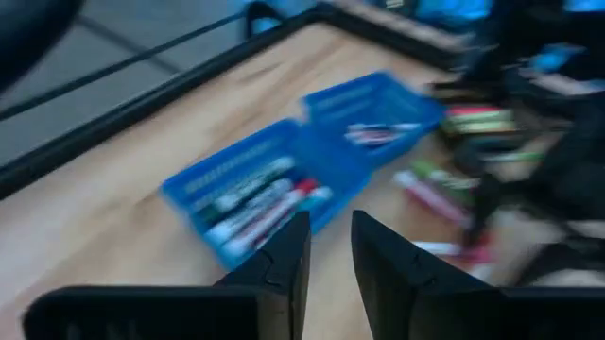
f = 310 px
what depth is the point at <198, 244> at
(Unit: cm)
about 28.2 cm
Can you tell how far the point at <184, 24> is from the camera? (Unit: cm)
about 235.2 cm
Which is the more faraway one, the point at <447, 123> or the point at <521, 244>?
the point at <447, 123>
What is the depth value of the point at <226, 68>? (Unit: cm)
about 47.5 cm
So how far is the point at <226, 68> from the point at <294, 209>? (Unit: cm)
about 28.4 cm
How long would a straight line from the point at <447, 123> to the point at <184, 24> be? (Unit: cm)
about 248.9 cm
